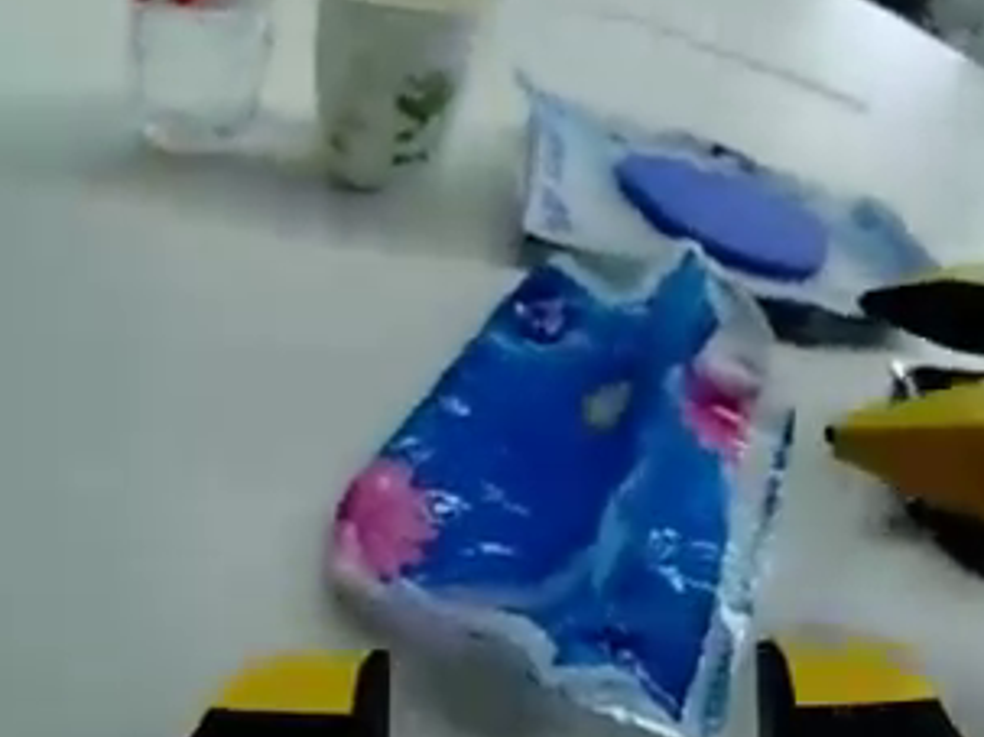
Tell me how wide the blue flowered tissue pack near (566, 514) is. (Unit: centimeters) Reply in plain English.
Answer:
The blue flowered tissue pack near (566, 514): about 10.9 centimetres.
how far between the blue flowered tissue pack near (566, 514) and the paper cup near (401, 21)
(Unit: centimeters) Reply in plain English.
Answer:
Roughly 15.3 centimetres.
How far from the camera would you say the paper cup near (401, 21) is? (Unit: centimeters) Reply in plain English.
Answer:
The paper cup near (401, 21) sits about 19.1 centimetres away.
